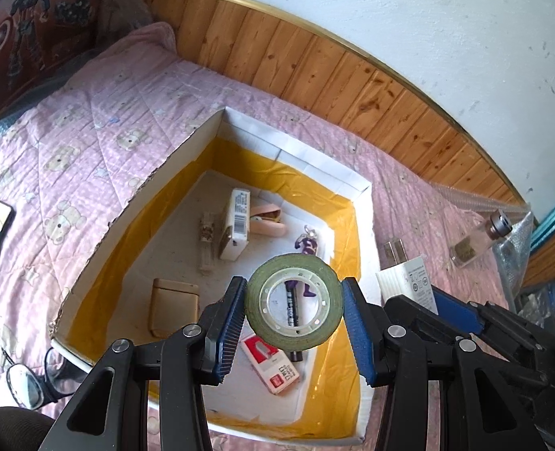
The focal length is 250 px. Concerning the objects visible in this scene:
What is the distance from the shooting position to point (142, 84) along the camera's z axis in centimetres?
43.6

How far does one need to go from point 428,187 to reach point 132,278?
2.661ft

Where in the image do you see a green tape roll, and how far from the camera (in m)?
(328, 306), 0.111 m

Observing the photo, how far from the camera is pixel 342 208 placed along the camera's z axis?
35.4 cm

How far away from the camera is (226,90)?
0.533 m

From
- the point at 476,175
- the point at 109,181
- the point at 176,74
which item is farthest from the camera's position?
the point at 476,175

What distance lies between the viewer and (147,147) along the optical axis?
1.146ft

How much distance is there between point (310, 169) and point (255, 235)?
0.115m

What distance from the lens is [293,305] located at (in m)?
0.292

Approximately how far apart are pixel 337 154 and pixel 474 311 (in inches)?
19.56

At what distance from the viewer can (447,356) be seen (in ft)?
0.201

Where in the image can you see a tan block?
(174, 306)

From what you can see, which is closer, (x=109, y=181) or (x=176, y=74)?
(x=109, y=181)

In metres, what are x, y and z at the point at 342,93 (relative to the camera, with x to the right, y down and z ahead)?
(0.168, -0.349, 0.575)

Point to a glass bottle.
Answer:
(476, 242)

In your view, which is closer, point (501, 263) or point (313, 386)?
point (313, 386)

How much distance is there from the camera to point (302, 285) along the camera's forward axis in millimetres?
322

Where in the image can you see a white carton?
(237, 221)

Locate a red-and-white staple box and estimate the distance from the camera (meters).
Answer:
(271, 362), 0.235 meters

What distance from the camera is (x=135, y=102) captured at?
0.394m

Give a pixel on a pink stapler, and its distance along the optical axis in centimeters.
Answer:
(267, 221), 33.3 centimeters

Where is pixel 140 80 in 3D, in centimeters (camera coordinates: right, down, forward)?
(-32.2, -32.8, 43.8)

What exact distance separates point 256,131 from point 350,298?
0.825ft
